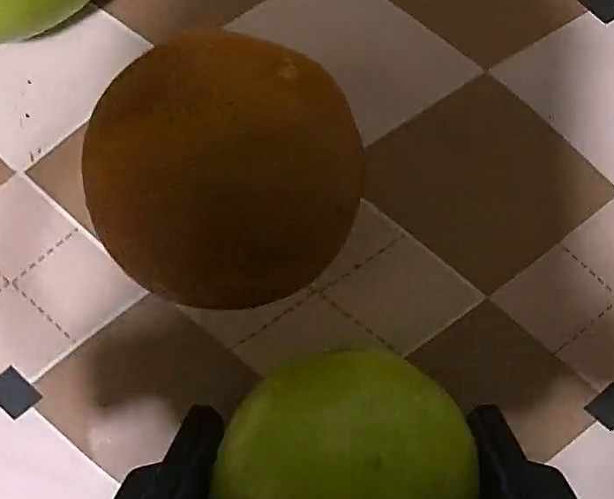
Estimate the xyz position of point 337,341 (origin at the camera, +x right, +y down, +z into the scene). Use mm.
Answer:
(7, 22, 131)

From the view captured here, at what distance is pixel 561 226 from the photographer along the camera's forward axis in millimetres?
132

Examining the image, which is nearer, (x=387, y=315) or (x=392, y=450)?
(x=392, y=450)

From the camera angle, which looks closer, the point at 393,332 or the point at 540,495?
the point at 540,495

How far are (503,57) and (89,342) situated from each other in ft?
0.439

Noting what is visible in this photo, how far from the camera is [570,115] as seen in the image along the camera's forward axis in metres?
0.134

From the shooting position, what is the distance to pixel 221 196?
8.8 cm

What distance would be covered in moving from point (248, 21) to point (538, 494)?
0.424 feet

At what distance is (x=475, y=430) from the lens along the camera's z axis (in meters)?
0.097

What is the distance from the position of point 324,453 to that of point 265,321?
0.054 meters

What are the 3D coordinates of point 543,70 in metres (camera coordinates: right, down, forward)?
(0.065, -0.050, 0.134)

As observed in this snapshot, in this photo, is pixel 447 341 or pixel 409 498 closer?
pixel 409 498

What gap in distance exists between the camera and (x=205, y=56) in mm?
87

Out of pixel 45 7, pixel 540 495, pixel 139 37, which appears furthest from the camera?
pixel 139 37

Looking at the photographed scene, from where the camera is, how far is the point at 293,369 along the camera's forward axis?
94 mm

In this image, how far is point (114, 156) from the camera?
0.278 ft

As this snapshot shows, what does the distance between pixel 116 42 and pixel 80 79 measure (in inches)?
0.56

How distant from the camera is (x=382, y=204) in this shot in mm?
132

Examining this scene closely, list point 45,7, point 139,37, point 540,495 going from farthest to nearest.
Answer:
1. point 139,37
2. point 45,7
3. point 540,495

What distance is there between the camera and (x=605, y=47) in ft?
0.442

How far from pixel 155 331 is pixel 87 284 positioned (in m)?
0.022

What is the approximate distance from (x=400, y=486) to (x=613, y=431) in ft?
0.288

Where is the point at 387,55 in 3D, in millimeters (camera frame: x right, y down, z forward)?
(21, -51, 135)
